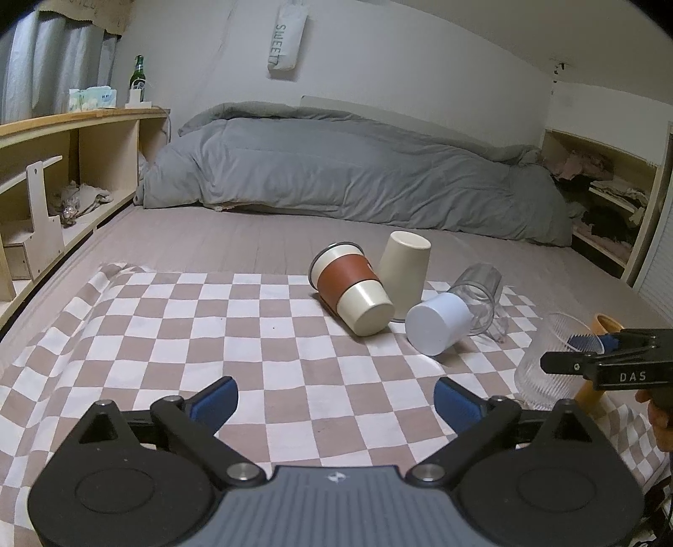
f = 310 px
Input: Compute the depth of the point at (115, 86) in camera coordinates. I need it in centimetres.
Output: 82.9
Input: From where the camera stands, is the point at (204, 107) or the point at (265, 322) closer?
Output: point at (265, 322)
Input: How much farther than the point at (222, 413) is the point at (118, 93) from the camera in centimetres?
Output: 72.8
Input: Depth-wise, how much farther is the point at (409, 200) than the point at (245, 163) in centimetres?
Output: 18.3
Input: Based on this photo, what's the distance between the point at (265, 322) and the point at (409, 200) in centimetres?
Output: 85.7
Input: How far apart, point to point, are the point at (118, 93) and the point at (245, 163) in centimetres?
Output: 79.4
